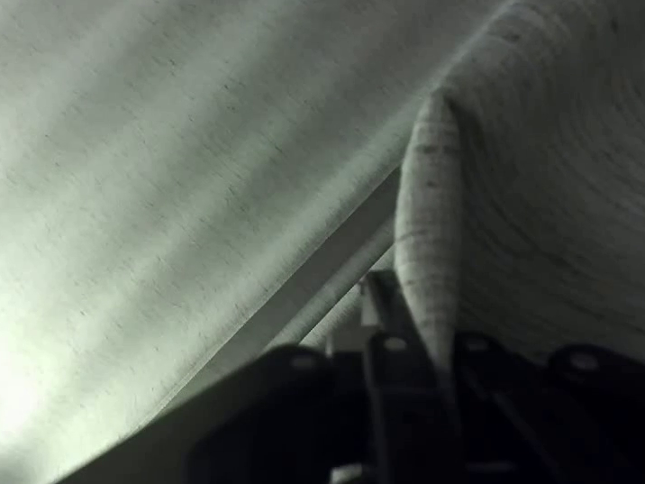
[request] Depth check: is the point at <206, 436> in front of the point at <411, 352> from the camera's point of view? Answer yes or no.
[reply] Yes.
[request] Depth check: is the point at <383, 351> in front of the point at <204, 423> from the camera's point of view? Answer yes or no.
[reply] No.
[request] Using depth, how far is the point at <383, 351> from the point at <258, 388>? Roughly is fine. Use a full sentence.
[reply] The segment joining the point at <383, 351> and the point at <258, 388> has a length of 1 inch.
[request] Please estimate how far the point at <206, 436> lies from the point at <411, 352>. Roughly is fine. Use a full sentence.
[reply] distance from the point at <206, 436> to the point at <411, 352> is roughly 2 inches
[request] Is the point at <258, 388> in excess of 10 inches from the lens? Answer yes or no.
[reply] No.
